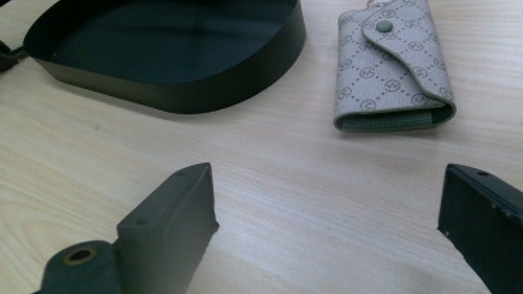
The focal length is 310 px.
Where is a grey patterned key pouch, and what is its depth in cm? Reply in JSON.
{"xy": [393, 95], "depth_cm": 16.8}
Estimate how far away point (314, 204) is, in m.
0.163
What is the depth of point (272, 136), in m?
0.197
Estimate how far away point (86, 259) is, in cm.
6.0
